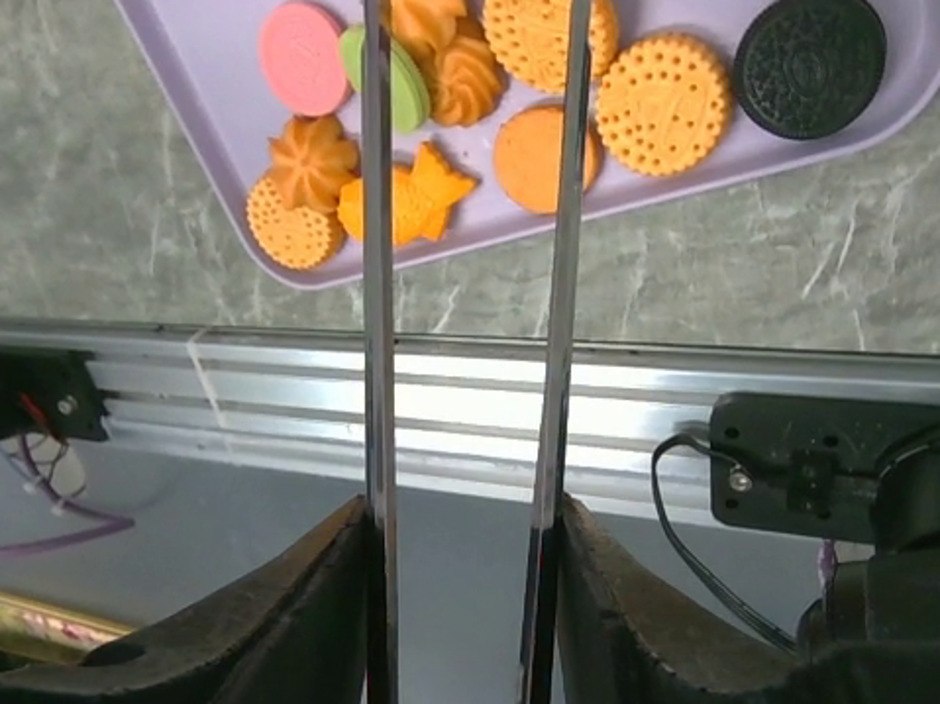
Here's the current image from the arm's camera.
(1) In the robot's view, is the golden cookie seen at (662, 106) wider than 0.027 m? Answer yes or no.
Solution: Yes.
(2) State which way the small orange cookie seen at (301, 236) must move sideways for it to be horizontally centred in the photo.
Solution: Right.
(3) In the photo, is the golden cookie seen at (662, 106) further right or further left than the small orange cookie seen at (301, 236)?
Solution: Right.
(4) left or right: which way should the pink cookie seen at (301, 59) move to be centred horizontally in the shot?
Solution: Right.
